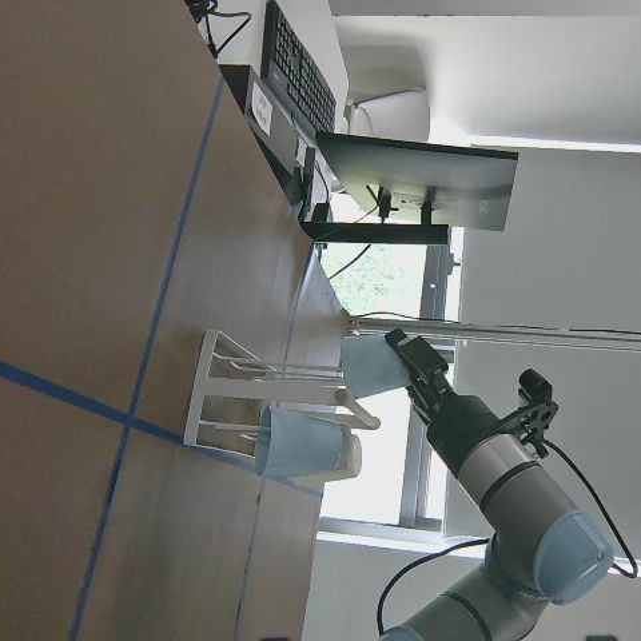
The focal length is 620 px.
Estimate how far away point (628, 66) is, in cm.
228.9
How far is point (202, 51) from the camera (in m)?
0.655
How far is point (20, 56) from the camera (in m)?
0.410
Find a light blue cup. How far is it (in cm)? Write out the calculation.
Position in the image: (301, 444)
Edges: (257, 442), (347, 442)
Size in the image = 347 - 257 = 90 px
True size: about 10.1 cm
Distance from the camera = focal length * true size / size in the image = 620 * 10.1 / 90 = 69.6 cm
